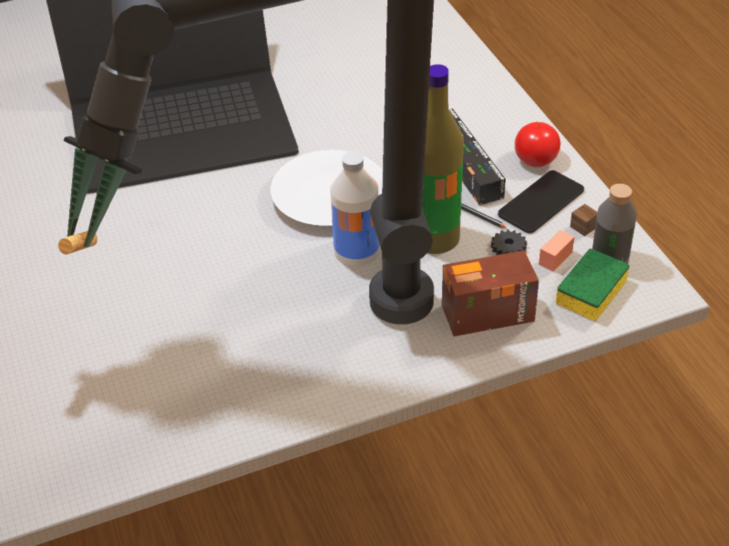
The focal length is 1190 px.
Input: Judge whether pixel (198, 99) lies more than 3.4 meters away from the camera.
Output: No
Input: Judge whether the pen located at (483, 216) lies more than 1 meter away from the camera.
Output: Yes
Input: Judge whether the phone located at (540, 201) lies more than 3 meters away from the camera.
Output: No
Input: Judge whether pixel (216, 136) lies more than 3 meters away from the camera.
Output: No
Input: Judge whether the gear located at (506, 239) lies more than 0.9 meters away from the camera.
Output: Yes
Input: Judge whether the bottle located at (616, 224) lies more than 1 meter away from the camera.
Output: Yes
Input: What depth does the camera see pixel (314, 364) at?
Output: 1.61 meters
